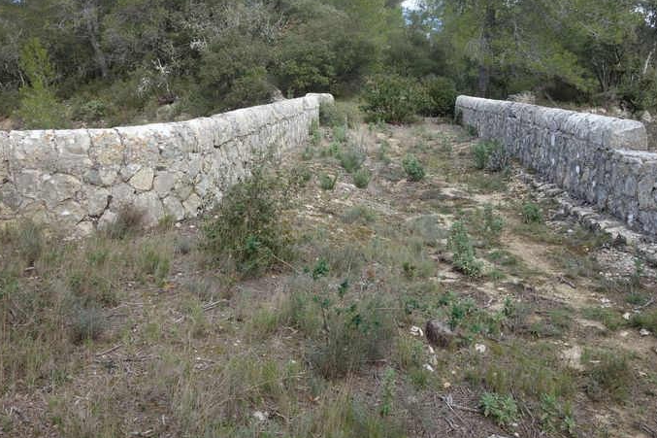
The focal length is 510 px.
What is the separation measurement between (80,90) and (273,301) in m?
23.4

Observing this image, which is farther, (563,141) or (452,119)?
(452,119)

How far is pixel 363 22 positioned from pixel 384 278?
66.6 feet

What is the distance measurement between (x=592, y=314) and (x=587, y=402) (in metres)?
1.27

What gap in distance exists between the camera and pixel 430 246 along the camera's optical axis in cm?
560

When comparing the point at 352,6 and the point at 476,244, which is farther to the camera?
the point at 352,6

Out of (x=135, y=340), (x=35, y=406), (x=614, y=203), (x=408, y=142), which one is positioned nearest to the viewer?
(x=35, y=406)

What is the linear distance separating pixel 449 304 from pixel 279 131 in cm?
587

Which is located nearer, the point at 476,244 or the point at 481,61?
the point at 476,244

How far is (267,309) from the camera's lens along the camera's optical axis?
3566 mm

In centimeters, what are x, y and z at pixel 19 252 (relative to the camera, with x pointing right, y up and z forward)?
(-253, -28, 407)

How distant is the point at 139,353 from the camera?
9.91ft

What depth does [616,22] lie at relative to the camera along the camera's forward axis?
1623 cm

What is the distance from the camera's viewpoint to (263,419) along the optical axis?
2.54m

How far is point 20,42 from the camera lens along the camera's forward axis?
73.7ft

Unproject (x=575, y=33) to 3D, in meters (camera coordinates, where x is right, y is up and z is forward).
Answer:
(8.99, 6.75, 18.54)

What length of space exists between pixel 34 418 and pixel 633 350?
3693 millimetres

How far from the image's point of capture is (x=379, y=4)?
76.9 feet

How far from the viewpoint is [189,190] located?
18.4 ft

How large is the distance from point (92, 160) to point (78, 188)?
302mm

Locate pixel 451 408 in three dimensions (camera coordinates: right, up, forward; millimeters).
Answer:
(678, -1044, 2833)

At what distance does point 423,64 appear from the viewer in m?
22.0

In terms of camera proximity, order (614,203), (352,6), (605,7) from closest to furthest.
(614,203), (605,7), (352,6)
